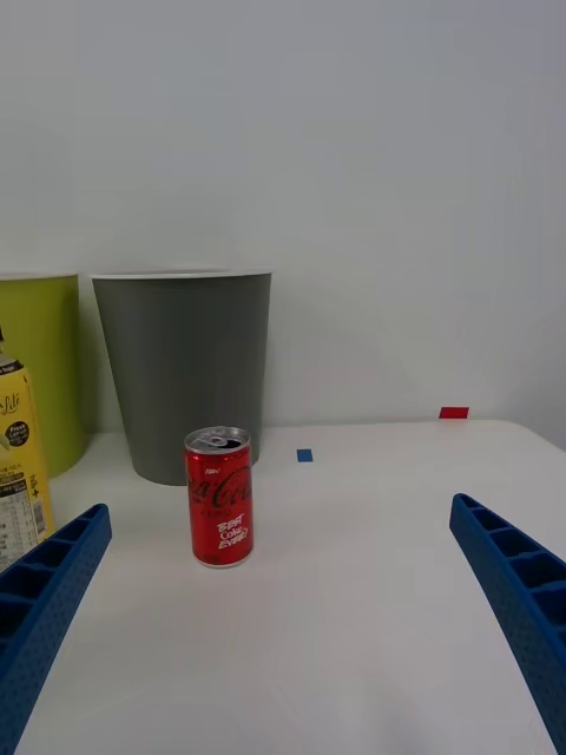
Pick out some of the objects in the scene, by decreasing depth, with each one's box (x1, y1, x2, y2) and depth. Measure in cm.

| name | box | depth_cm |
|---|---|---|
| yellow-green bin | [0, 274, 85, 477] | 47.2 |
| gray bin | [93, 270, 271, 485] | 46.4 |
| red soda can | [185, 426, 254, 567] | 35.2 |

